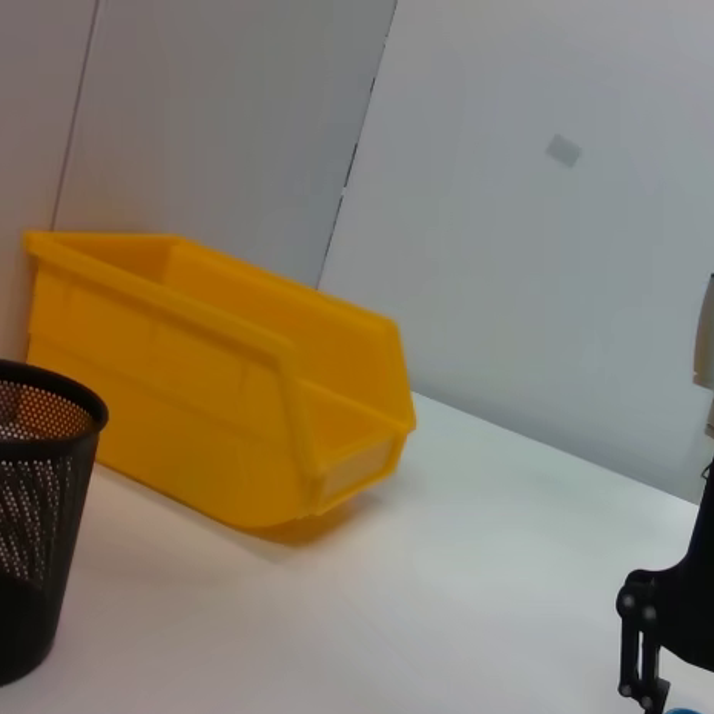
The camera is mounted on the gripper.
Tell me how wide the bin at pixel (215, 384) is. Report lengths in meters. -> 0.240 meters
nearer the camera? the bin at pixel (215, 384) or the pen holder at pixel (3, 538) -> the pen holder
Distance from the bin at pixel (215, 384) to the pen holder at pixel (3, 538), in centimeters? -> 18.5 centimeters
